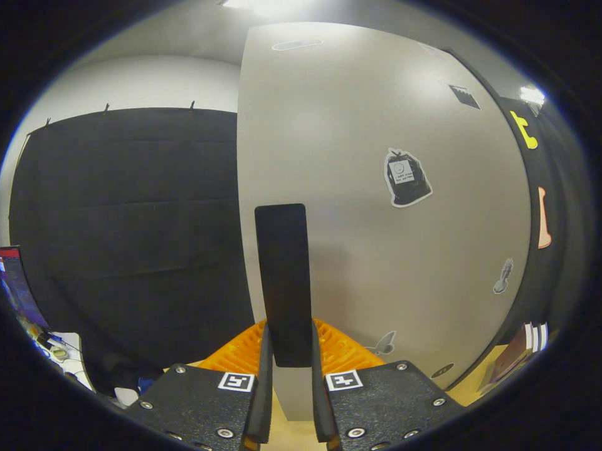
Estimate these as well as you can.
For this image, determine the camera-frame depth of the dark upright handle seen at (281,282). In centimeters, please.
12 centimeters

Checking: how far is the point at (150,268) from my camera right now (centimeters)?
76 centimeters

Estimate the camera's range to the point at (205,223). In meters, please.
0.98 meters

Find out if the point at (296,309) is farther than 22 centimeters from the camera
no

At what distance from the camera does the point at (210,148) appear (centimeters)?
101 centimeters

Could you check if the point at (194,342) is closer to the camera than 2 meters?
yes

